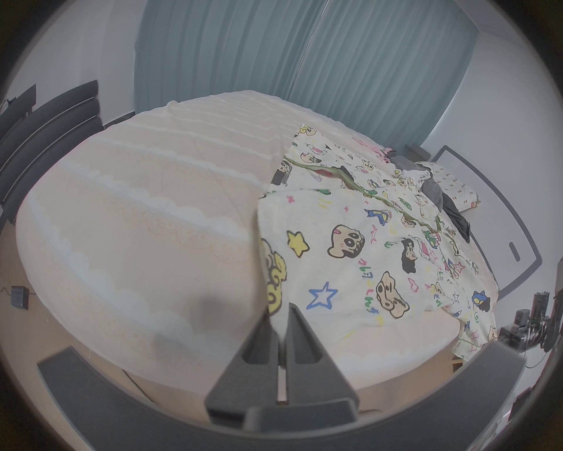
Q1. closest to cam between pixel [309, 86] and pixel [366, 346]?
A1. Should be pixel [366, 346].

Q2. what is distance between pixel [157, 211] and pixel [371, 149]
Use centimeters. Round it.
A2. Around 90 cm.

Q3. Need depth of pixel [371, 149] from the camera. Use centimeters. Round it.
A3. Close to 68 cm.

